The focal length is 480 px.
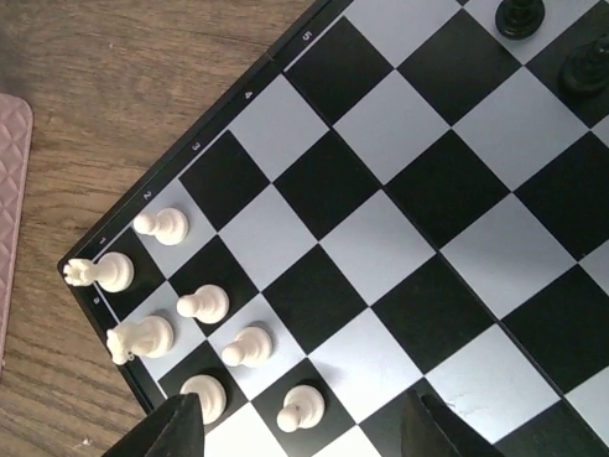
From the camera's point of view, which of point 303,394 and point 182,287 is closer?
point 303,394

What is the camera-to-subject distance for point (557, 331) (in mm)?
162

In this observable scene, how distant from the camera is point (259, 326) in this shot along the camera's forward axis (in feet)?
0.637

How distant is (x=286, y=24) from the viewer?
0.720 ft

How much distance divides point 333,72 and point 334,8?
2.7 centimetres

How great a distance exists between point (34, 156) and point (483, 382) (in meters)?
0.247

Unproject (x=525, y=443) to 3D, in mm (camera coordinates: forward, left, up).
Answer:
(162, -75, -73)

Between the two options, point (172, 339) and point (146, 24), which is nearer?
point (172, 339)

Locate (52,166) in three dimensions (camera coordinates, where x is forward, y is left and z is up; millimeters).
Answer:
(255, 135, 33)

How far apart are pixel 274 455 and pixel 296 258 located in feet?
0.259

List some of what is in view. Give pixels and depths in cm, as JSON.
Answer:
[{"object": "board", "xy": [482, 181], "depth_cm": 17.3}]

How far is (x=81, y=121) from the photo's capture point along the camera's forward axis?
251mm

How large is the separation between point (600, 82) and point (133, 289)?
19.7cm

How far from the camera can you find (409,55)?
185mm

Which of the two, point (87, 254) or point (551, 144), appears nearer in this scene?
point (551, 144)

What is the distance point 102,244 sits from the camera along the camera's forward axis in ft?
0.727

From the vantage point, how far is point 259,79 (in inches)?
8.01

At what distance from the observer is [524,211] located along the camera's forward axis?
16.8 centimetres
